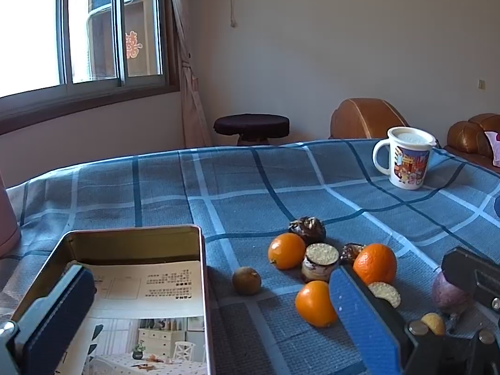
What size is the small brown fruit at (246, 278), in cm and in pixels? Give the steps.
Physical span ≈ 2.7 cm
Edges: (246, 266), (246, 295)
Span in pixels = 295 - 266 = 29 px
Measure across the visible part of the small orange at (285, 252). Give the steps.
Physical span ≈ 3.9 cm
Edges: (280, 269), (292, 233)
Span in pixels = √((292 - 280)² + (269 - 233)²) = 38 px
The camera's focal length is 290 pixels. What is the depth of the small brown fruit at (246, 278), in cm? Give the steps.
Distance = focal length · physical span / span in pixels = 290 · 2.7 / 29 = 27.0 cm
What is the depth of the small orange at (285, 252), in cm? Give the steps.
Distance = focal length · physical span / span in pixels = 290 · 3.9 / 38 = 29.8 cm
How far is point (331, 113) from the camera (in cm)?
234.2
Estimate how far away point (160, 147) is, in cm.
220.8
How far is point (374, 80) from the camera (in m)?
2.085
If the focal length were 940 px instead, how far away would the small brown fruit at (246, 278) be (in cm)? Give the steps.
Distance = focal length · physical span / span in pixels = 940 · 2.7 / 29 = 87.5 cm
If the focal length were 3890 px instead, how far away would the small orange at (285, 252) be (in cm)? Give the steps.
Distance = focal length · physical span / span in pixels = 3890 · 3.9 / 38 = 399.2 cm
